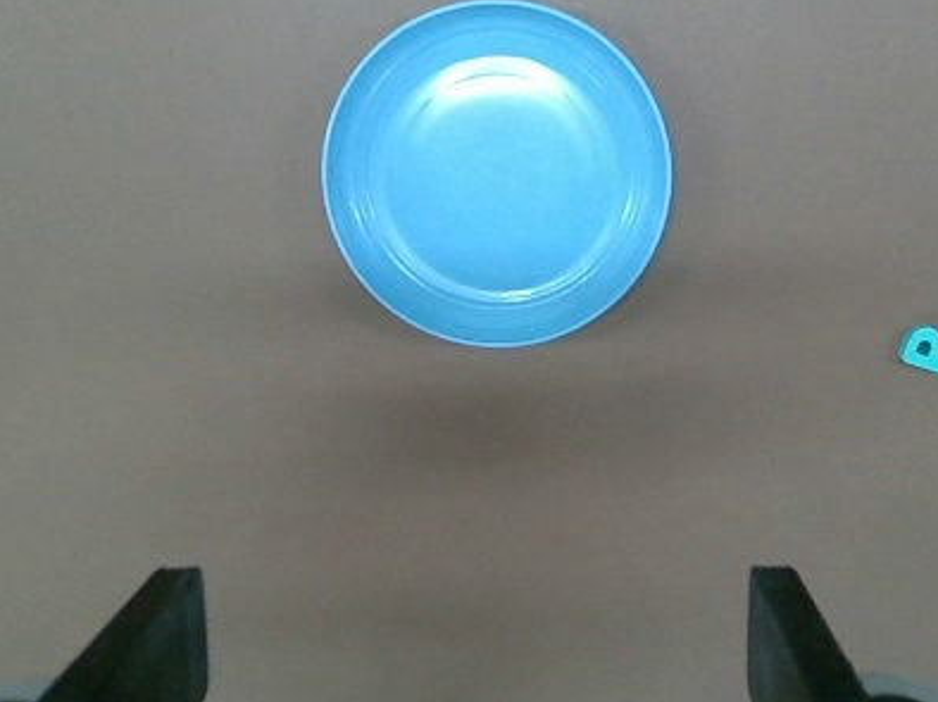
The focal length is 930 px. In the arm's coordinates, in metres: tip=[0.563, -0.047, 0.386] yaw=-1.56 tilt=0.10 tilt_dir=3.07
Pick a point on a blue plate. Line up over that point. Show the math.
Blue plate: at (496, 143)
Where the gripper would land: (526, 221)
Error right in the image ≈ -0.017 m
Error up in the image ≈ 0.045 m
Image right, in the arm's axes = (cos(yaw), sin(yaw)) = (cos(-1.56), sin(-1.56)) = (0.011, -1.000)
Image up, in the arm's axes = (-sin(yaw), cos(yaw)) = (1.000, 0.011)
Move = error right × image right + error up × image up = -0.017 × (0.011, -1.000) + 0.045 × (1.000, 0.011) = (0.045, 0.017) m
Goal = tip + move = (0.563, -0.047) + (0.045, 0.017) = (0.608, -0.030) m
Distance to move = √(0.045² + 0.017²) = 0.048 m
Lined up to begin with (within 0.02 m)? 0.048 ≥ 0.02, so no
